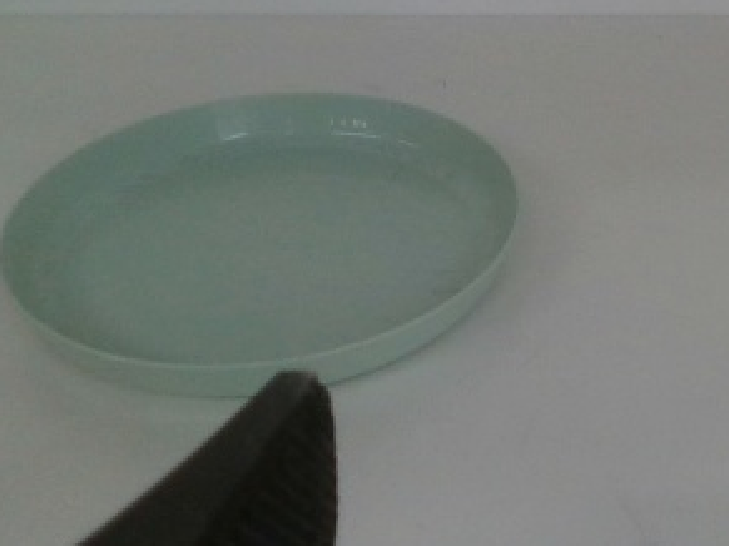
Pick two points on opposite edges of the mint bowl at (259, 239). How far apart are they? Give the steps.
True span: about 18.6 cm
Edges: (4, 279), (518, 206)
Span in pixels = sqrt((518 - 4)^2 + (279 - 206)^2) = 519 px
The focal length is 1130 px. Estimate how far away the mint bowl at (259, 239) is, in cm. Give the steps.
Depth = focal length * true span / span in pixels = 1130 * 18.6 / 519 = 40.5 cm
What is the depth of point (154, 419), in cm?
35.8
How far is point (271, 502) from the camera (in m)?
0.09
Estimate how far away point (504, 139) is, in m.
0.52
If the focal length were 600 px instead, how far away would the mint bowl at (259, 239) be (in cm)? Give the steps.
Depth = focal length * true span / span in pixels = 600 * 18.6 / 519 = 21.5 cm
